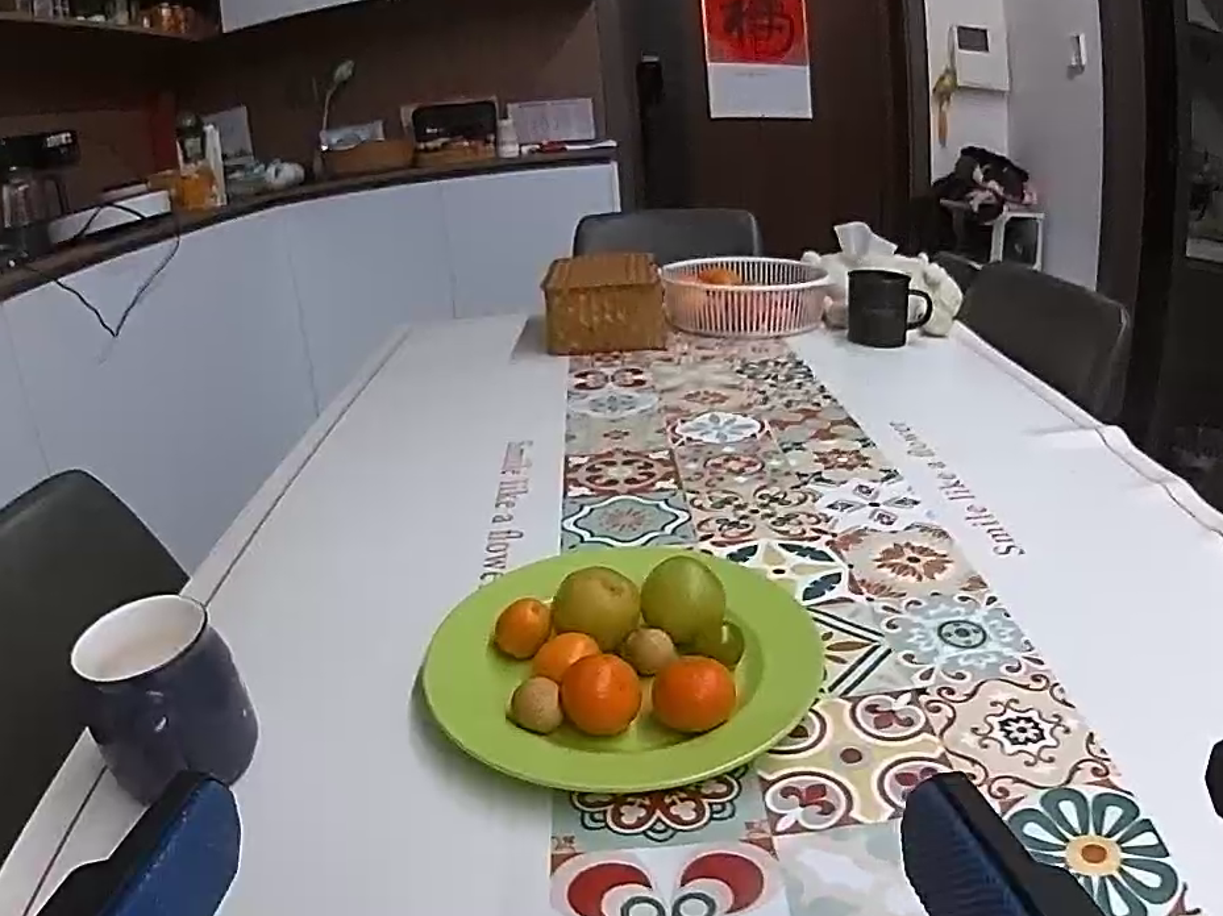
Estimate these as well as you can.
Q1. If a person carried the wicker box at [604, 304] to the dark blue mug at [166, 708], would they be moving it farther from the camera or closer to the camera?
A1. Closer

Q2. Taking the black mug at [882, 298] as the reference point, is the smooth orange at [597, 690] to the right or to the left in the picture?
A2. Left

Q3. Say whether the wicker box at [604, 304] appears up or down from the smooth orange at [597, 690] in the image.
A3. Up

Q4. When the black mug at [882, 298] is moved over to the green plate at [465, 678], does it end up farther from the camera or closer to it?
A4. Closer

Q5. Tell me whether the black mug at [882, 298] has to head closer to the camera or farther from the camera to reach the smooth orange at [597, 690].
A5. Closer

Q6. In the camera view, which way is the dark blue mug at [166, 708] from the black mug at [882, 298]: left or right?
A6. Left

